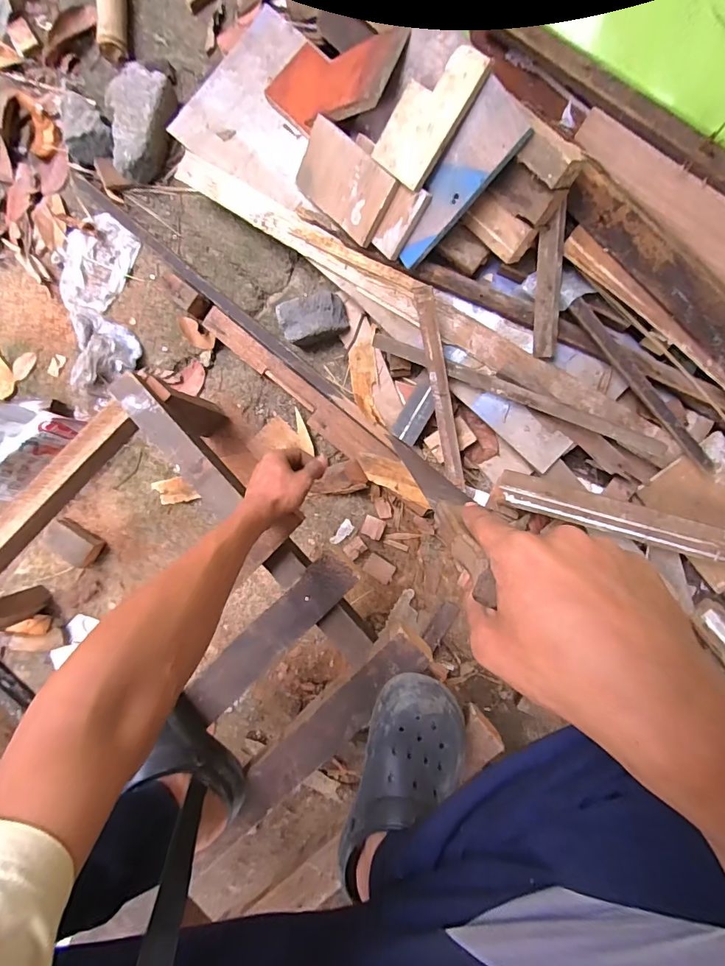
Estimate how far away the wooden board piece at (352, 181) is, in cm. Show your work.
Opposite edges: (318, 115), (366, 247)
Physical size ≈ 23.4 cm
Apparent size = √((366 - 318)² + (247 - 115)²) = 140 px
Focal length ≈ 440 px
Depth = focal length × physical size / apparent size = 440 × 23.4 / 140 = 73.5 cm
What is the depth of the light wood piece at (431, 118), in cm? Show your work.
Opposite edges: (469, 45), (392, 177)
Physical size ≈ 22.1 cm
Apparent size = √((469 - 392)² + (177 - 45)²) = 153 px
Depth = focal length × physical size / apparent size = 440 × 22.1 / 153 = 63.6 cm
